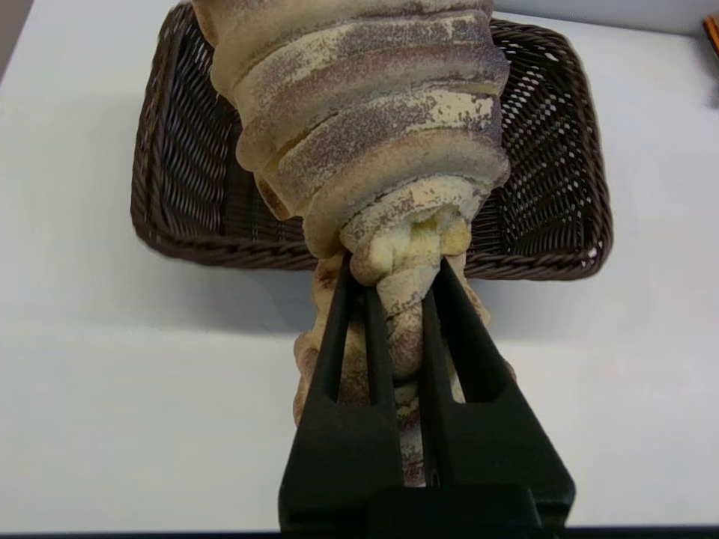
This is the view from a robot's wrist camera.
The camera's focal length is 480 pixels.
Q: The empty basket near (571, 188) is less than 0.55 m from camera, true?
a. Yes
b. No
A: a
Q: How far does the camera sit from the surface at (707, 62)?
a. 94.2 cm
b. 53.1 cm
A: b
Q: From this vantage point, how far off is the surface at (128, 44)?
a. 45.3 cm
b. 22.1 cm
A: a
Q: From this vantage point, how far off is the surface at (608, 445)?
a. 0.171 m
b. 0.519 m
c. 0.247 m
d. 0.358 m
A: d
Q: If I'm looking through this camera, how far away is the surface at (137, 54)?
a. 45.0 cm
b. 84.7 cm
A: a
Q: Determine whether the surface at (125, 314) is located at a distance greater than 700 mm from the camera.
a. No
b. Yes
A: a
